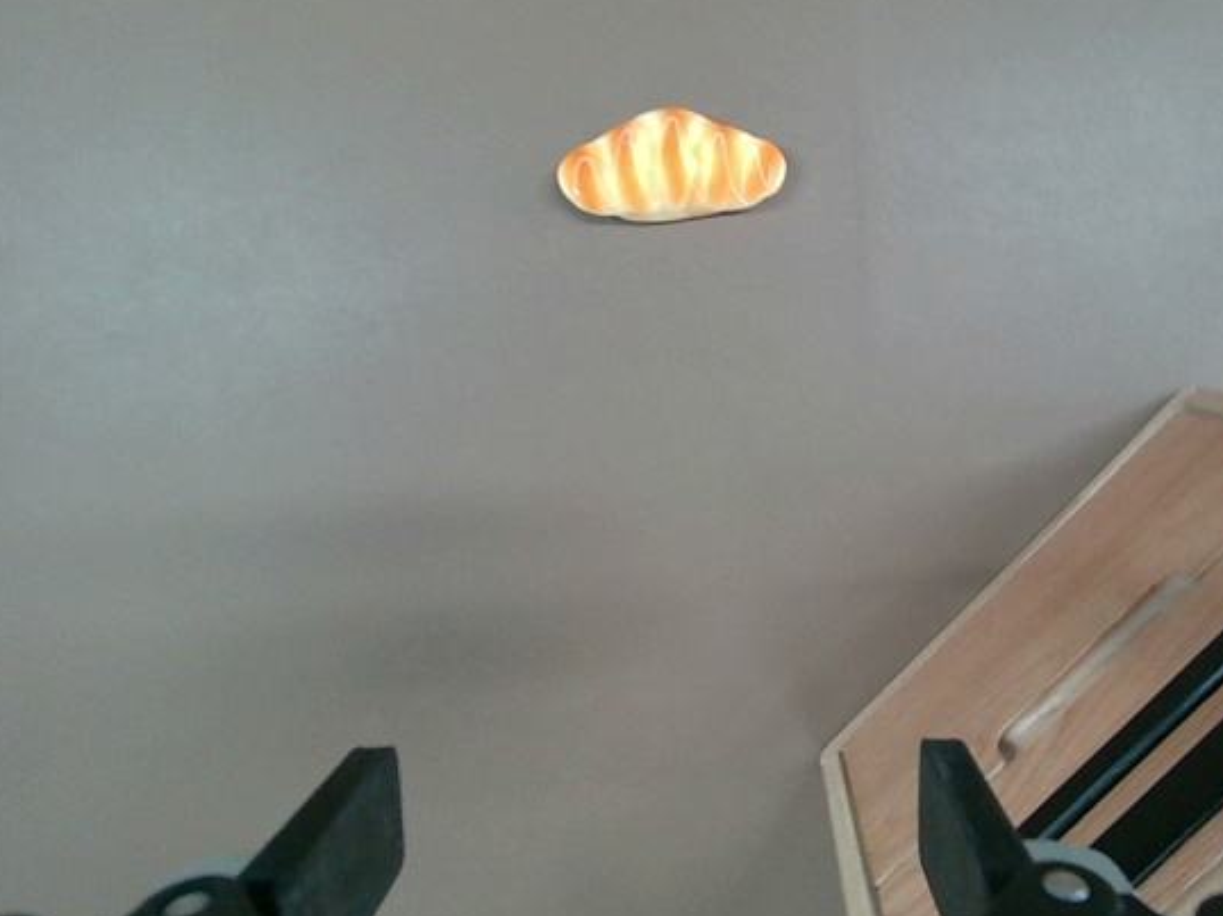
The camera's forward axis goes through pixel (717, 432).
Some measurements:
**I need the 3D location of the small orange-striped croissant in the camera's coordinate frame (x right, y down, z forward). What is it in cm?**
[-2.8, -15.3, 51.0]

